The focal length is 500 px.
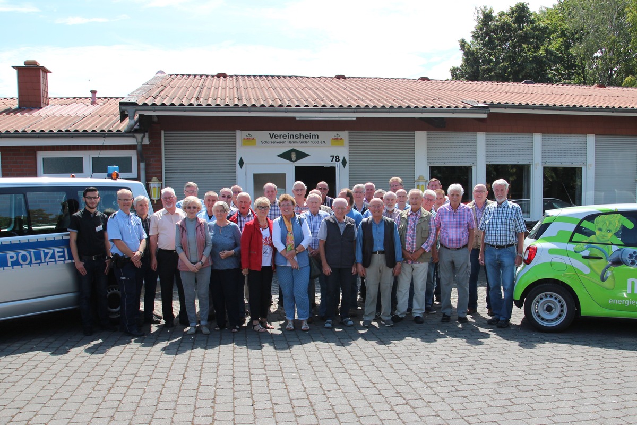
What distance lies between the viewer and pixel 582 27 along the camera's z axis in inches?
1312

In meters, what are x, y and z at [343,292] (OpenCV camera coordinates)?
(0.34, 1.09, 6.79)

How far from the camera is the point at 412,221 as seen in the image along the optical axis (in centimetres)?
695

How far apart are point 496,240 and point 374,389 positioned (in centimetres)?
306

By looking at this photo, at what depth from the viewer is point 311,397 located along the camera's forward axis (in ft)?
14.4

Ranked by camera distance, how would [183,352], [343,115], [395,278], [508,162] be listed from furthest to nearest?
[508,162]
[343,115]
[395,278]
[183,352]

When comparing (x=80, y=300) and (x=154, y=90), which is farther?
(x=154, y=90)

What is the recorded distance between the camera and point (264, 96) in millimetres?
12023

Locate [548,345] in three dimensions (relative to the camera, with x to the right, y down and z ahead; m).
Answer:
(2.67, 1.55, 5.80)

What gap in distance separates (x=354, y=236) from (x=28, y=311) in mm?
4193

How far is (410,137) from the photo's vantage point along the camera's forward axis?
1239 centimetres

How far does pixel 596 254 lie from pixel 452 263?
178 centimetres

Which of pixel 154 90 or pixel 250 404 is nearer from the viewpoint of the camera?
pixel 250 404

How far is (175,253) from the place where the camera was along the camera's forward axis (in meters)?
6.69

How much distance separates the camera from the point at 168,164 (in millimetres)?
11375

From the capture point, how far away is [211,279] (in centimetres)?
671

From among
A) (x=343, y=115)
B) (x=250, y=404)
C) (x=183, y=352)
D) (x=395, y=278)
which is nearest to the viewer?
(x=250, y=404)

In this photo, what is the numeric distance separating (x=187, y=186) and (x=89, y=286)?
1940mm

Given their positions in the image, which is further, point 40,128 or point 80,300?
point 40,128

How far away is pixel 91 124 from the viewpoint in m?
11.8

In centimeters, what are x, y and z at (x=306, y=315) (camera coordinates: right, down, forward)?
(-16, 135, 657)

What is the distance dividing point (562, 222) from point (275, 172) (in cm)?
684

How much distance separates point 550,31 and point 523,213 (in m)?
25.6
